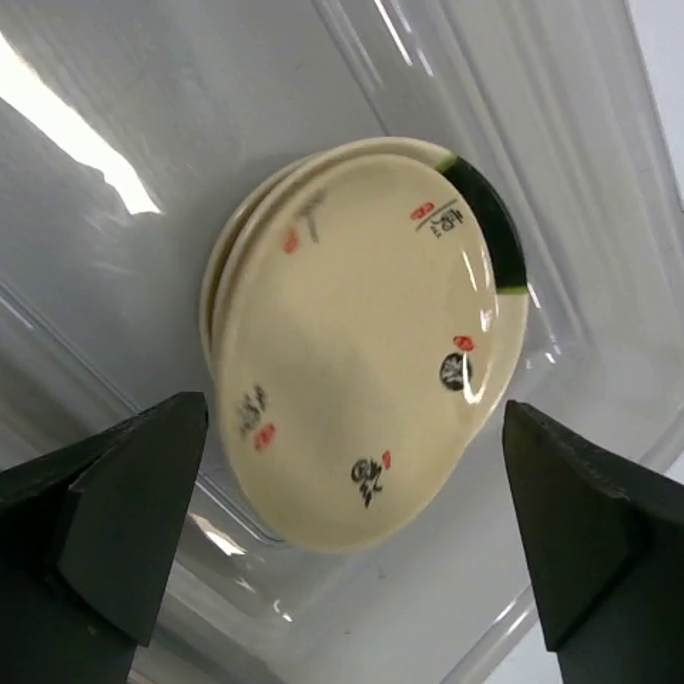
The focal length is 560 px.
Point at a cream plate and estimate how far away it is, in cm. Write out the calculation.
Pixel: (359, 335)
Edge pixels: (327, 549), (383, 155)
Size in the image = √((383 - 327)² + (549 - 155)²) = 398 px
Physical size ≈ 15.3 cm
Depth = focal length · physical size / size in the image = 560 · 15.3 / 398 = 21.5 cm
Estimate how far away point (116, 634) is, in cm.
9.9
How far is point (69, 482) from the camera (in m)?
0.087
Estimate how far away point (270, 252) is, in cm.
20.0
